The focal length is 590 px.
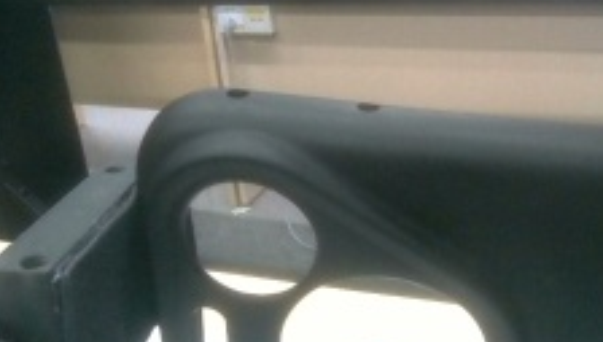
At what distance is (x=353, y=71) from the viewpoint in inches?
65.15

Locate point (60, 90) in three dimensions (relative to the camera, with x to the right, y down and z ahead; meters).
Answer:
(-0.572, -0.195, 1.439)

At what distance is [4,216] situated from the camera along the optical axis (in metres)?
1.602

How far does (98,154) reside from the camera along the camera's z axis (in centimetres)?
262.5

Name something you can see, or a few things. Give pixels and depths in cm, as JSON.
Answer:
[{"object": "black phone case", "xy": [440, 259], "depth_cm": 7.7}]

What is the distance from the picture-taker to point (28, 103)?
148.4cm

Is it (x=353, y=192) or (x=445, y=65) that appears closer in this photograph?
(x=353, y=192)

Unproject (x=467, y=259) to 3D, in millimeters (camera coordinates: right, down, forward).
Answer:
(22, 12, 77)

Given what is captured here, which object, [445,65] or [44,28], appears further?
[445,65]

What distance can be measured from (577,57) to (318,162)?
1.532 m

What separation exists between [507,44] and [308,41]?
55.0 cm

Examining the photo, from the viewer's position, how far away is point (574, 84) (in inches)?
57.05

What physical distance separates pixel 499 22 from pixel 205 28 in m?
0.841

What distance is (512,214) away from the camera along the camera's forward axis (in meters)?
0.074

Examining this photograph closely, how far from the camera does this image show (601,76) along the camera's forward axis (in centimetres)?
141.1

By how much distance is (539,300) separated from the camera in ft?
0.255

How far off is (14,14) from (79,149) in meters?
0.350

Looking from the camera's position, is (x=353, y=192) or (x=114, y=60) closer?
(x=353, y=192)
